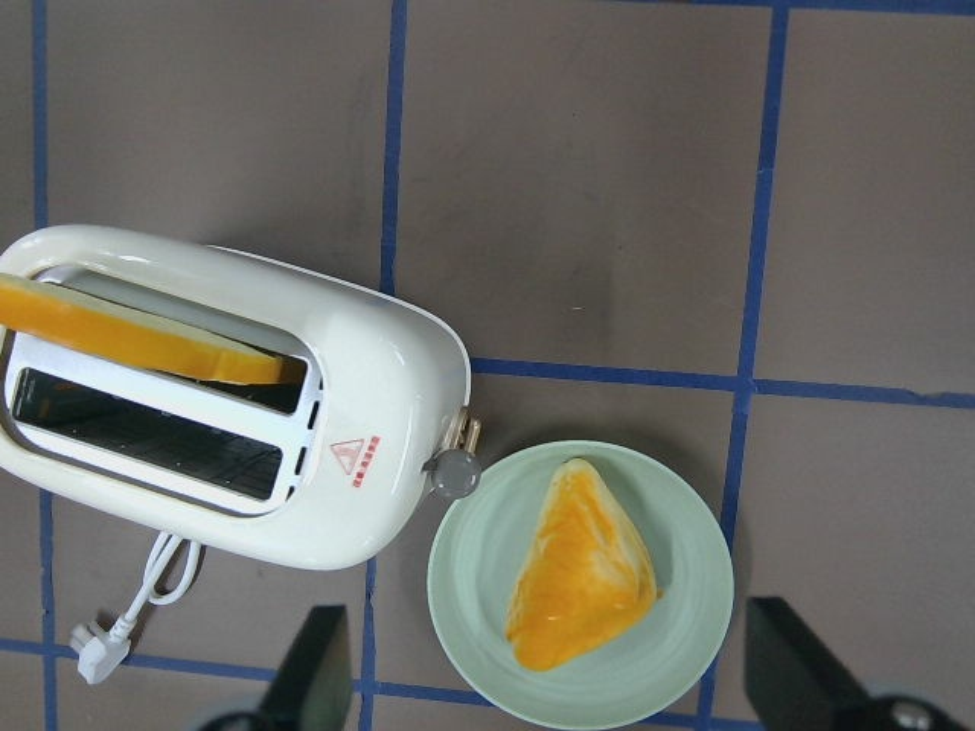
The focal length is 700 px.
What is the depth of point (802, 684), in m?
0.12
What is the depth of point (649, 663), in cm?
48.0
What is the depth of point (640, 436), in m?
0.47
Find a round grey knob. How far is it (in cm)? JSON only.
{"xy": [454, 468], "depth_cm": 33.7}
